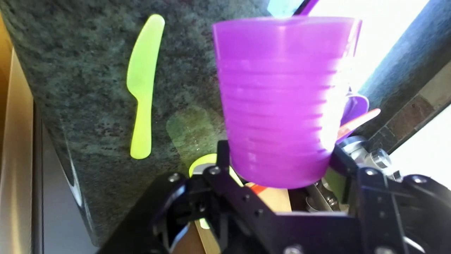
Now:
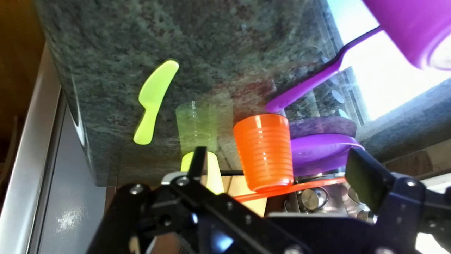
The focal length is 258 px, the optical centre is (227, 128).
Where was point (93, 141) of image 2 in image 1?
[84, 172]
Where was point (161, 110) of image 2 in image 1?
[154, 100]
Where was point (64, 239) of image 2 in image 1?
out of view
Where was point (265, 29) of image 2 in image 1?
out of view
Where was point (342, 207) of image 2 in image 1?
hidden
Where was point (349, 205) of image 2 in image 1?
hidden
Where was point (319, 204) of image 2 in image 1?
hidden
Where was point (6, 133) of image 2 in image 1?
out of view
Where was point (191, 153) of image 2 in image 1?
[197, 160]
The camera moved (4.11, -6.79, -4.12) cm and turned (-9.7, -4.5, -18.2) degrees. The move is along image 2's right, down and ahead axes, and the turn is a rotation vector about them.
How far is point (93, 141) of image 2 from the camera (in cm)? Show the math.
Same point in image 1: (84, 172)
Lens distortion: small
Without the rotation = (84, 172) rotated by (9.7, 4.5, 18.2) degrees = (110, 86)
Parallax in y = 86 - 141 = -55 px
Pixels from centre = 86 - 128 = -42 px
Depth = (focal length * move down - pixels from centre * move ahead) / parallax = (258 * (-6.79) - (-42) * (-4.12)) / (-55) = (-1751.82 - 173.04) / (-55) = -1924.86 / (-55) = 35.0 cm
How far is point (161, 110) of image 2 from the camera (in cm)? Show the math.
Same point in image 1: (154, 100)
Lens distortion: small
Without the rotation = (154, 100) rotated by (9.7, 4.5, 18.2) degrees = (192, 37)
Parallax in y = 37 - 110 = -73 px
Pixels from centre = 37 - 128 = -91 px
Depth = (focal length * move down - pixels from centre * move ahead) / parallax = (258 * (-6.79) - (-91) * (-4.12)) / (-73) = (-1751.82 - 374.92) / (-73) = -2126.74 / (-73) = 29.1 cm
